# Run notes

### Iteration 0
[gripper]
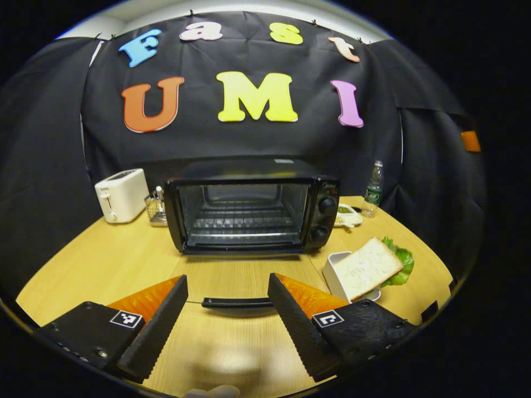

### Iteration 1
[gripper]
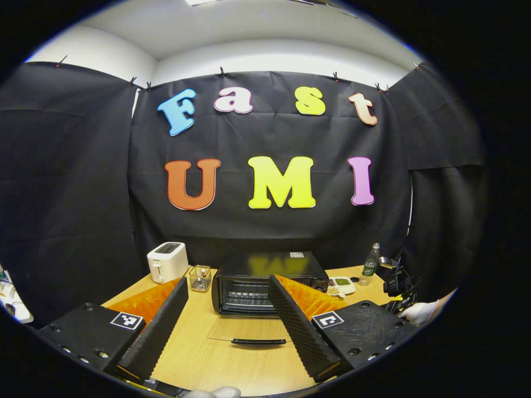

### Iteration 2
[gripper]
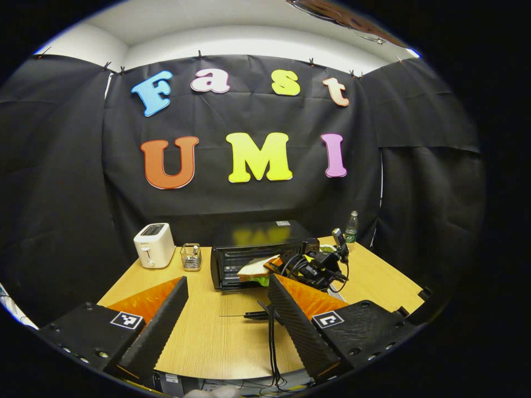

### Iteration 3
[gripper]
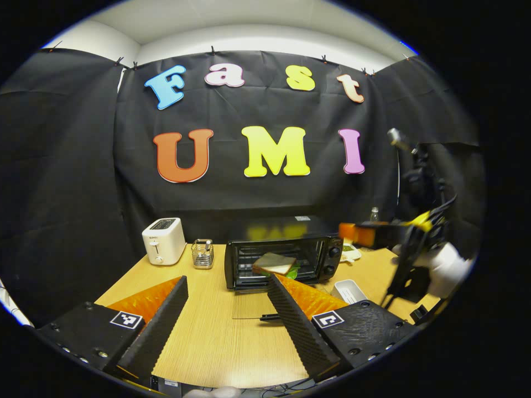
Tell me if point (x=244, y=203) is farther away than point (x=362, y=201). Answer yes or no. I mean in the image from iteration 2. No.
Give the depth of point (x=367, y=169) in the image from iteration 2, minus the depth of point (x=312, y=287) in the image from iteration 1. 0.545 meters.
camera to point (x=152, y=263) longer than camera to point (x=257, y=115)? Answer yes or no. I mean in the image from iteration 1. No.
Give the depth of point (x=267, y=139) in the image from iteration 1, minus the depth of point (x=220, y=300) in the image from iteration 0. 0.605 meters.
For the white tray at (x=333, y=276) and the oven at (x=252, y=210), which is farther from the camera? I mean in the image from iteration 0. The oven.
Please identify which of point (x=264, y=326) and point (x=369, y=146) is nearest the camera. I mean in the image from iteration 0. Point (x=264, y=326).
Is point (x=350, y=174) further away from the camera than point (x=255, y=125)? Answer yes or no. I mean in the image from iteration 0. Yes.
